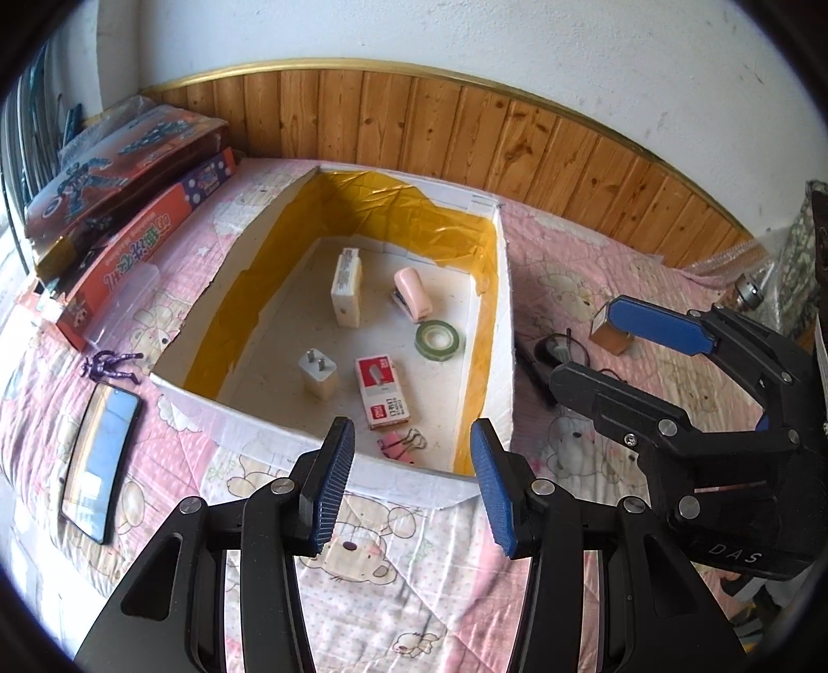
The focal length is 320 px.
> Which is the far one, the staple box or the pink quilted bed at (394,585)?
My answer is the staple box.
> For my lab report, what is the width of the staple box (inches)?
I'd say 1.5 in.
> Between the staple box at (382,386) and the pink quilted bed, how far is it (inches)?
They're about 7.1 in apart.
